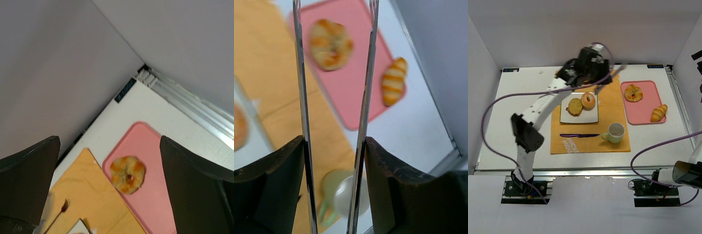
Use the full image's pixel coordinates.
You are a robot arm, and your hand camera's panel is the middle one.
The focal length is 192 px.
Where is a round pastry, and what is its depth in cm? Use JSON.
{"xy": [331, 44], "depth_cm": 41.9}
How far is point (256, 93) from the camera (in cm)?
38.3
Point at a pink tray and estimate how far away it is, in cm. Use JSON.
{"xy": [350, 97], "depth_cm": 47.1}
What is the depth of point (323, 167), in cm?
43.2
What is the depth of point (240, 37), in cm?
37.8
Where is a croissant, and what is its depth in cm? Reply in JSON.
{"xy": [394, 81], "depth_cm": 48.3}
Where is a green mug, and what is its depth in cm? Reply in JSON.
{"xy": [340, 195], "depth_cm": 34.2}
